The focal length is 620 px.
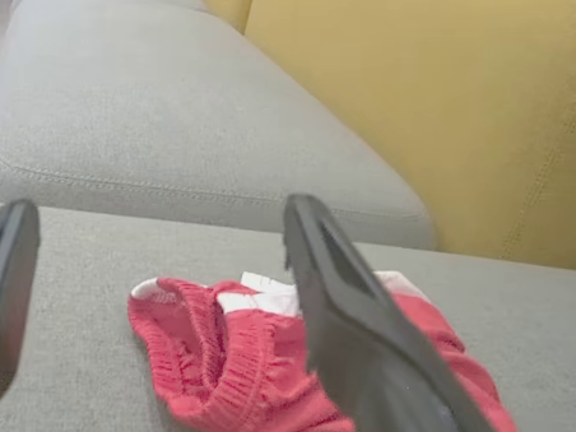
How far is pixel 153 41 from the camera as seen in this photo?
1.063 meters

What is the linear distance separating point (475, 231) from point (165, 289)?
21.80 inches

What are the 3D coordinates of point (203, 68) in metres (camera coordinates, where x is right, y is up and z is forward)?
(-0.135, 0.238, 0.989)

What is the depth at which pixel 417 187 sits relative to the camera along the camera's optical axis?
90.0 cm

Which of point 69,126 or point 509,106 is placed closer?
point 69,126

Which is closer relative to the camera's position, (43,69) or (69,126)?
(69,126)

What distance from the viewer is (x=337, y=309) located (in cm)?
8.4

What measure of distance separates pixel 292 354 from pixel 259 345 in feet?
0.083

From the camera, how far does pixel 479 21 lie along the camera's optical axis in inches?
32.82

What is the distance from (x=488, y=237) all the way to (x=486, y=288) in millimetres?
273

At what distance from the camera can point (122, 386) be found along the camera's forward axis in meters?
0.308

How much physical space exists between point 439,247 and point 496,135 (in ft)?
0.529

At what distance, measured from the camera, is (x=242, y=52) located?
3.979ft

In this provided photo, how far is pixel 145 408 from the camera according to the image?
0.301 meters

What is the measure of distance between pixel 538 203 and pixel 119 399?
0.589m

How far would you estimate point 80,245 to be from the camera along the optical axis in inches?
16.54

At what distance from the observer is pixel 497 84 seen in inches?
31.11

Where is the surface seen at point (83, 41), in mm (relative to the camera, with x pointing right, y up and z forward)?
(-323, 279, 942)

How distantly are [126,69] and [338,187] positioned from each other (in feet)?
1.177

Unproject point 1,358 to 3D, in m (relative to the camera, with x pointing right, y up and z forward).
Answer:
(-0.036, -0.018, 0.075)
